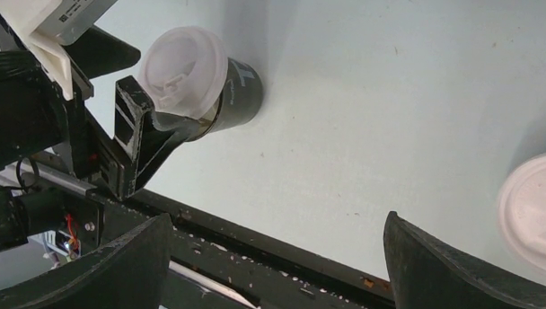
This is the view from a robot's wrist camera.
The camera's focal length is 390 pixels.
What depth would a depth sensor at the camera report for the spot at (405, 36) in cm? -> approx. 33.5cm
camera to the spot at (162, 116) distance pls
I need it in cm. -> approx. 25.5cm
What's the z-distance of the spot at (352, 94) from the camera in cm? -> approx. 36.4cm
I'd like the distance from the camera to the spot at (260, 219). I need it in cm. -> approx. 43.1cm
